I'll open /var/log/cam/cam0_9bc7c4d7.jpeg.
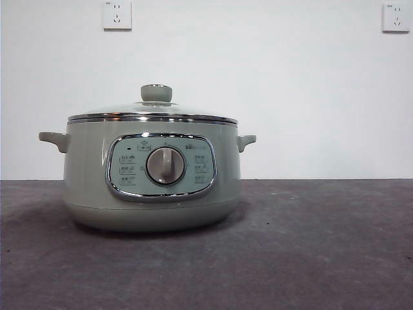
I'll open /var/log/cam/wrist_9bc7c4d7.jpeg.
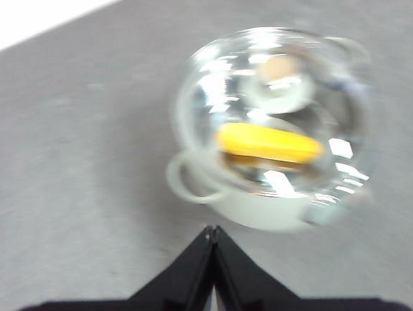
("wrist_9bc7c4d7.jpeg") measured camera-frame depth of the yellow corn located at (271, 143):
16 inches.
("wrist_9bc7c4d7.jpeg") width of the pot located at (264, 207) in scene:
9 inches.
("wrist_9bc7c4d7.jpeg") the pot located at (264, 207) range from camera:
14 inches.
